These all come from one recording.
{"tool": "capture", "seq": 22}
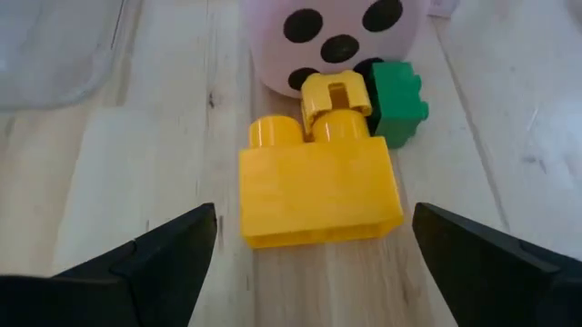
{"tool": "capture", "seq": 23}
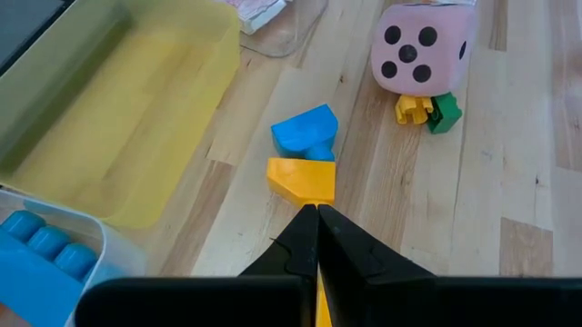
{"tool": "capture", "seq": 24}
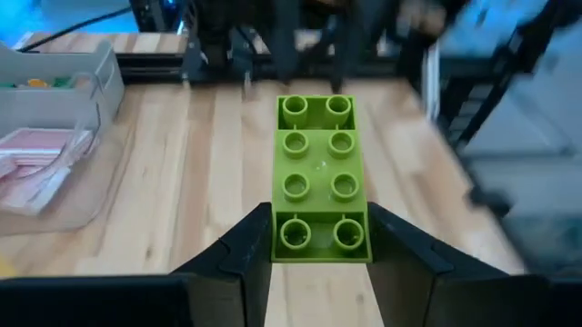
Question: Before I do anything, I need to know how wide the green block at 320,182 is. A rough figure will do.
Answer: 3cm

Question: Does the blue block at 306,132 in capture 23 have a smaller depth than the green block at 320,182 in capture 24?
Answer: No

